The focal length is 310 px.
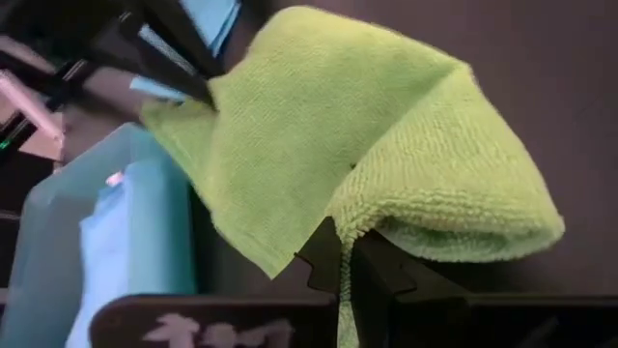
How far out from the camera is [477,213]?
0.088 metres

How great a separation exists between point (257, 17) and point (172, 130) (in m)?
0.246

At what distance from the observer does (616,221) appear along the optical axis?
156mm

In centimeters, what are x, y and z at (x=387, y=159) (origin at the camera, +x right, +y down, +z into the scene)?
(2.6, -0.6, 10.3)

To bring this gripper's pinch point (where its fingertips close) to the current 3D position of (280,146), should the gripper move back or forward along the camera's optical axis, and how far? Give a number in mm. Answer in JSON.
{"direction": "forward", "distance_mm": 43}

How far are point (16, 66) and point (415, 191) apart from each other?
0.673m

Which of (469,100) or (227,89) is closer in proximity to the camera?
(469,100)

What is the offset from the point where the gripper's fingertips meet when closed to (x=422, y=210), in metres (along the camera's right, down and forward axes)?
(0.022, -0.009, -0.021)

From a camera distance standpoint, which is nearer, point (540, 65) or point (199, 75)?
point (199, 75)

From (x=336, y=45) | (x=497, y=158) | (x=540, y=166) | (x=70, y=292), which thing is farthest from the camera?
(x=70, y=292)

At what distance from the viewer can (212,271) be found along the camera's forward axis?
0.914 ft

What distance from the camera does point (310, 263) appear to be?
0.228 ft

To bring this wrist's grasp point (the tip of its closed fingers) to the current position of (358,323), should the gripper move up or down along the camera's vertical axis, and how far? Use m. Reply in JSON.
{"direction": "down", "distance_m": 0.021}

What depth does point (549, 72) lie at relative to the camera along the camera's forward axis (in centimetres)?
19.0

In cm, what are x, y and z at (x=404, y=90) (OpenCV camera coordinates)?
(4.2, -3.8, 13.8)

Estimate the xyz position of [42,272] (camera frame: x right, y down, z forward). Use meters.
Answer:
(-0.280, 0.101, 0.325)

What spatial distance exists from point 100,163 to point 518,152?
14.13 inches

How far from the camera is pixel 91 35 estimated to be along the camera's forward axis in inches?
4.75

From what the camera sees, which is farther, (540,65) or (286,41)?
(540,65)

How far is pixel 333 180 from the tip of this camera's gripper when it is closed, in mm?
46

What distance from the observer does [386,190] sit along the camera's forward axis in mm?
92

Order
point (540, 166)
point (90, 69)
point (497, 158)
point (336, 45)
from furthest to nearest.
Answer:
point (90, 69)
point (540, 166)
point (336, 45)
point (497, 158)

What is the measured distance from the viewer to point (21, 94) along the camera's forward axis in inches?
19.45

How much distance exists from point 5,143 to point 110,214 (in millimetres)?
484

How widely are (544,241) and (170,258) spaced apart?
0.254 meters

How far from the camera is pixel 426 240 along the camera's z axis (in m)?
0.103

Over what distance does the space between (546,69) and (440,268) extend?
0.458 feet
